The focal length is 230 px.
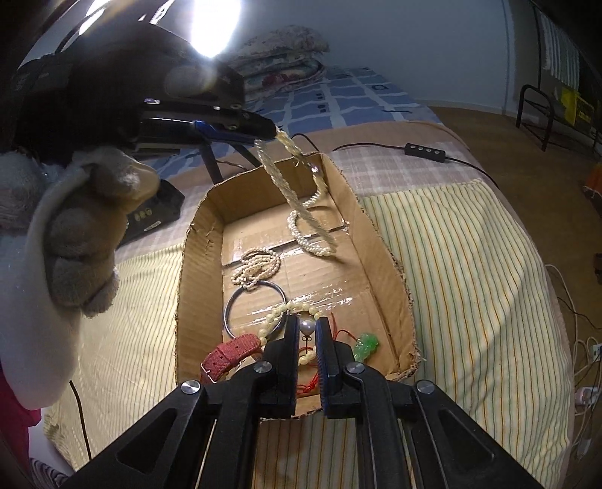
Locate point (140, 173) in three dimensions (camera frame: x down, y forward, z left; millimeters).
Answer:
(-40, 81, 75)

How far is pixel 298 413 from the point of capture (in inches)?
4.42

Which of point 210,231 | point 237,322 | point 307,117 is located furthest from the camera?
point 307,117

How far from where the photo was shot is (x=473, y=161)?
29.2cm

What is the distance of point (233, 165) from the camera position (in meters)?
0.443

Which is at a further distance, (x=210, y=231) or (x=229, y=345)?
(x=210, y=231)

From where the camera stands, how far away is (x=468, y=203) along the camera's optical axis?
9.17 inches

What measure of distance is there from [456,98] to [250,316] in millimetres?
1900

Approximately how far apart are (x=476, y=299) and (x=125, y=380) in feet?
1.410

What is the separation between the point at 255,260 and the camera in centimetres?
25.9

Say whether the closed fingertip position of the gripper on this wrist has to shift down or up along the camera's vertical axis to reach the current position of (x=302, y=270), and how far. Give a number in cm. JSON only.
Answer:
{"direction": "up", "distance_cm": 2.7}

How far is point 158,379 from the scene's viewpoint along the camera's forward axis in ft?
0.682

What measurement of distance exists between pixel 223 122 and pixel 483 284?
256 mm

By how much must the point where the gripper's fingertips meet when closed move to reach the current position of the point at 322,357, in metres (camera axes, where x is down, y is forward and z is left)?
(0.000, -0.046, -0.006)

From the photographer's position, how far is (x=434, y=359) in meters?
0.159

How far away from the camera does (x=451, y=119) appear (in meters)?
1.043

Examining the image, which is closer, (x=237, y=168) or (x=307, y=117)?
(x=237, y=168)

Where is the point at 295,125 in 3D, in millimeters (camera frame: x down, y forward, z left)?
(-355, 533, 19)

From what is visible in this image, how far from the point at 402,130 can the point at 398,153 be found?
102mm

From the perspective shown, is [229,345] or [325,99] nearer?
[229,345]

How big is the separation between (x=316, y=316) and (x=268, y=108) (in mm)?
808

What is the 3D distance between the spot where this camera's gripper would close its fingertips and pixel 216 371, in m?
0.072

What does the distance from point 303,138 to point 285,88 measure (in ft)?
2.103

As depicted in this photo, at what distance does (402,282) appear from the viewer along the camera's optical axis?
14.2 centimetres

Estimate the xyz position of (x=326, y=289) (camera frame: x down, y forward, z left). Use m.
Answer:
(0.027, 0.222, -0.022)

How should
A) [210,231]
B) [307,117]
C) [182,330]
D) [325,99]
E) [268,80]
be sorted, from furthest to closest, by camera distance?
[268,80], [325,99], [307,117], [210,231], [182,330]

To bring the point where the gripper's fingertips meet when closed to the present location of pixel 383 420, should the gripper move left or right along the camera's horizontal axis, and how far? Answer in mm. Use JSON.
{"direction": "right", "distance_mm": 21}
